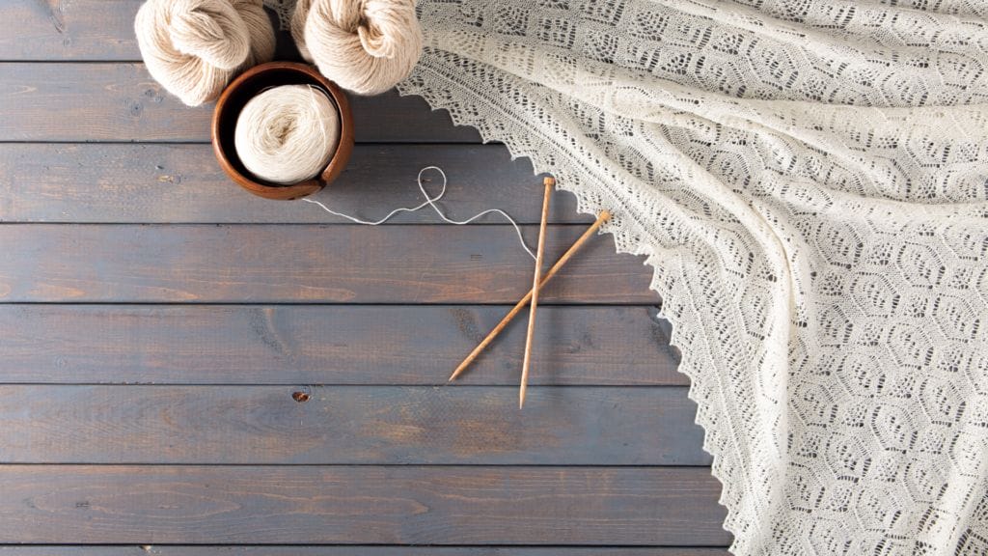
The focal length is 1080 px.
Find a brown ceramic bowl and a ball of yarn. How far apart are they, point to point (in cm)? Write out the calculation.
Brown ceramic bowl: pixel (252, 90), depth: about 112.0 cm
Ball of yarn: pixel (288, 133), depth: about 108.0 cm
Difference in the image plane: about 6.7 cm
Depth difference = 112.0 - 108.0 = 4.0 cm
Straight-line distance = sqrt(difference in the image plane^2 + depth difference^2) = sqrt(6.7^2 + 4.0^2) = 7.8 cm
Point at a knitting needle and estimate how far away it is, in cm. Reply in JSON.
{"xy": [535, 293], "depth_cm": 117.0}
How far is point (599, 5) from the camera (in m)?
1.170
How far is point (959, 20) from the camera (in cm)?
115.6
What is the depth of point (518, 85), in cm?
117.3
